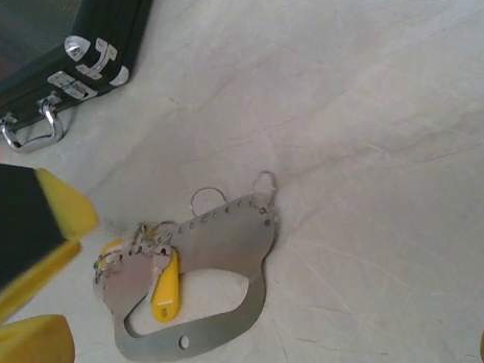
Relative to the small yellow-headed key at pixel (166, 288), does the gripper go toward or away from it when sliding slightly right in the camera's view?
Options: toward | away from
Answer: away from
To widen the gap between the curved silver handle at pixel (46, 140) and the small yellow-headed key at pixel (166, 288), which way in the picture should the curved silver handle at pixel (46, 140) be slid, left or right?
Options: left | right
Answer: left
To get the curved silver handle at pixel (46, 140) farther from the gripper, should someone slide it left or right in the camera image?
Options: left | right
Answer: left
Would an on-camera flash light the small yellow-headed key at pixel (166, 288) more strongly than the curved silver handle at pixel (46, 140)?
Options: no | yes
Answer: yes
